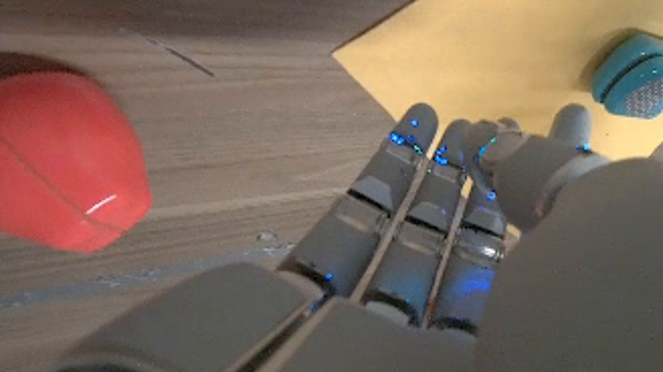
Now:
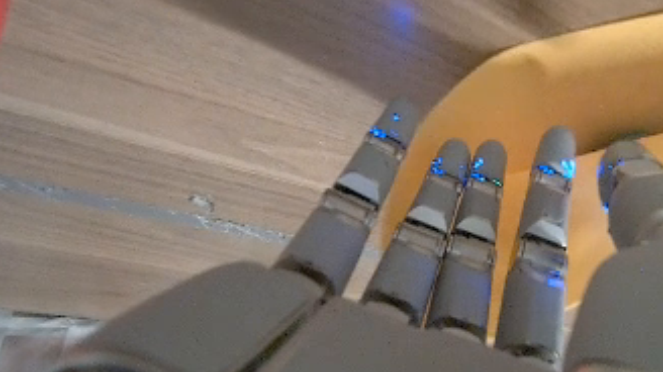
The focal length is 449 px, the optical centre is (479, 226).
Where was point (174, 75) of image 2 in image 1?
[237, 150]
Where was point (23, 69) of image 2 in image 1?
hidden
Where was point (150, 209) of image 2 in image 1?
[227, 258]
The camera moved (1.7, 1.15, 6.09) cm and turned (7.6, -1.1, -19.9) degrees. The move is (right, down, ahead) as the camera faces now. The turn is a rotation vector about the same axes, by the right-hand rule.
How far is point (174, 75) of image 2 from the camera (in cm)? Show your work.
Match in image 1: (237, 150)
Lens distortion: small, but non-square pixels can throw off triangulation
Depth by eye: about 18.8 cm
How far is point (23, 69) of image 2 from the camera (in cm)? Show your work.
Match in image 1: hidden, so can't triangulate
Depth by eye: about 18.3 cm
